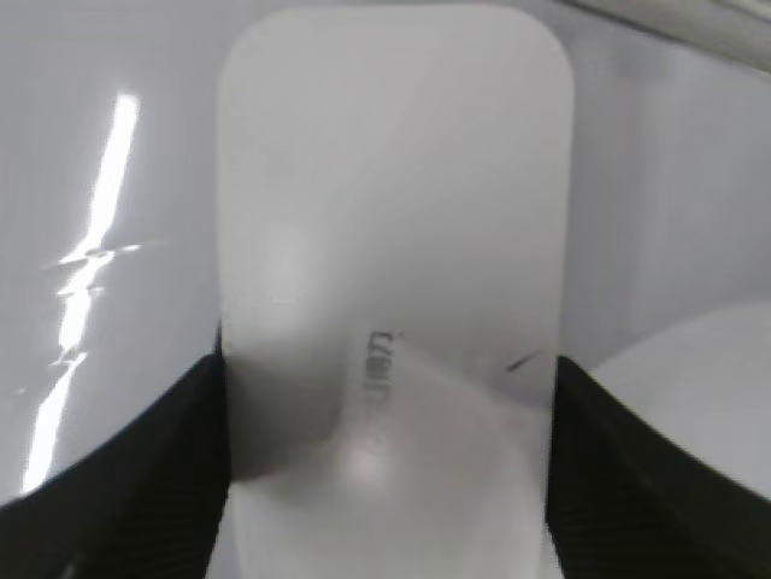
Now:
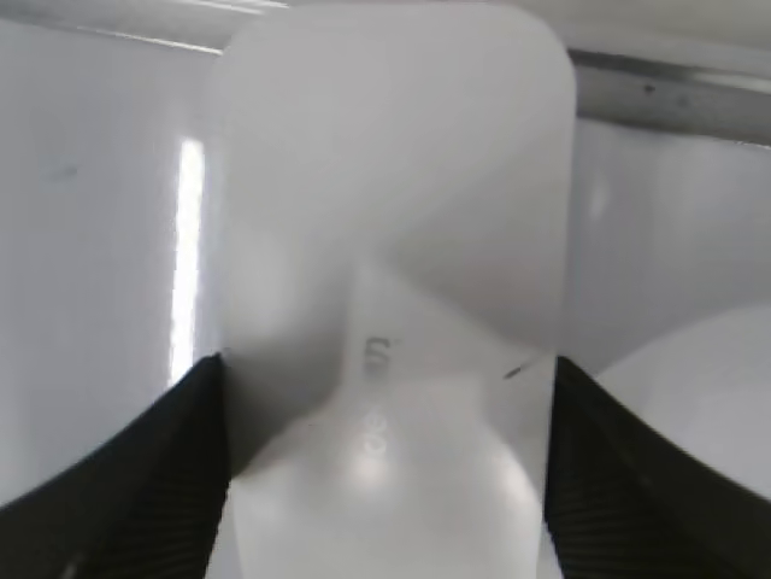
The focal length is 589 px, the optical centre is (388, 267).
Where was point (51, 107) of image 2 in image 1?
out of view
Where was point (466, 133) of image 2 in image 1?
out of view
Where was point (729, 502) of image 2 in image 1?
on the gripper
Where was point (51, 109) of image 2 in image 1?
out of view
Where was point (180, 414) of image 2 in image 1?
on the gripper
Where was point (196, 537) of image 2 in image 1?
on the gripper
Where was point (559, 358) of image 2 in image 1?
on the gripper
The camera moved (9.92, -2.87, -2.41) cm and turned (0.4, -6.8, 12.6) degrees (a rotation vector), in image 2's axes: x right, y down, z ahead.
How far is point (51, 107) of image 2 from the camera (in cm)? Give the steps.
Match in image 1: out of view, so can't triangulate
Depth ≈ 13.1 cm
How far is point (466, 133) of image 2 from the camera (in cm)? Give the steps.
Match in image 1: out of view, so can't triangulate
Depth ≈ 9.4 cm
